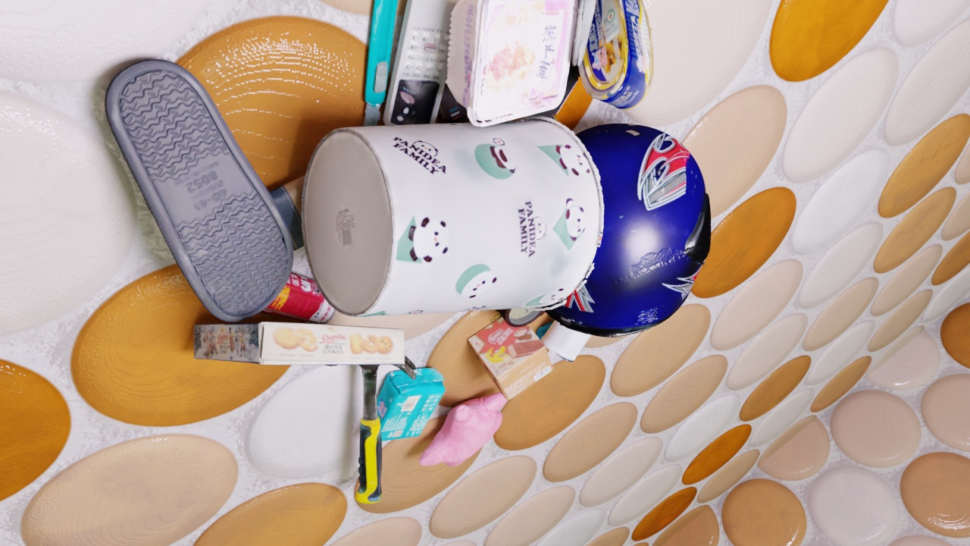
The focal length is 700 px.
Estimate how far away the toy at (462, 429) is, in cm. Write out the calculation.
Edge pixels: (419, 463), (502, 393)
Physical size ≈ 19.1 cm
Size in pixels = √((502 - 419)² + (463 - 393)²) = 109 px
Distance = focal length · physical size / size in pixels = 700 · 19.1 / 109 = 122.7 cm
